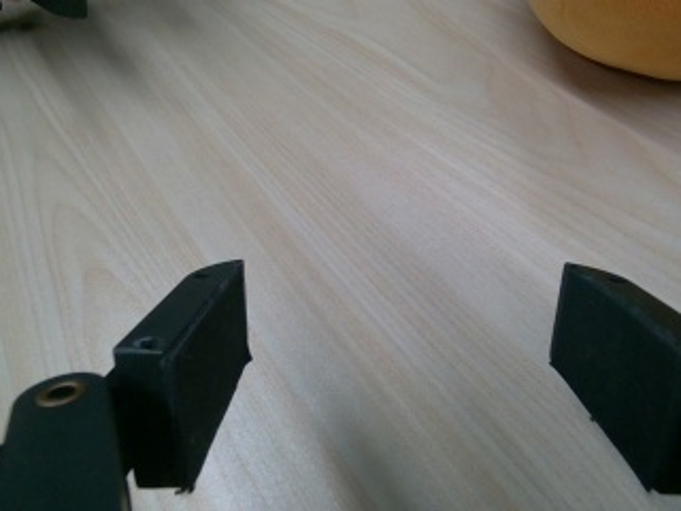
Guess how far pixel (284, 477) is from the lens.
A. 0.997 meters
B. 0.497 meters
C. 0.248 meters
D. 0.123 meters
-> D
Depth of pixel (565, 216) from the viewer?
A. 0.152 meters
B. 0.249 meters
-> A
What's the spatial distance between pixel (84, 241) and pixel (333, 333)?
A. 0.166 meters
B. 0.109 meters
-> B
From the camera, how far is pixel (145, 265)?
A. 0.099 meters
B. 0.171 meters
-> B
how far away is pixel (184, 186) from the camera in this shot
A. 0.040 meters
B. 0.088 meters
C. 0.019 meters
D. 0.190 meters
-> D
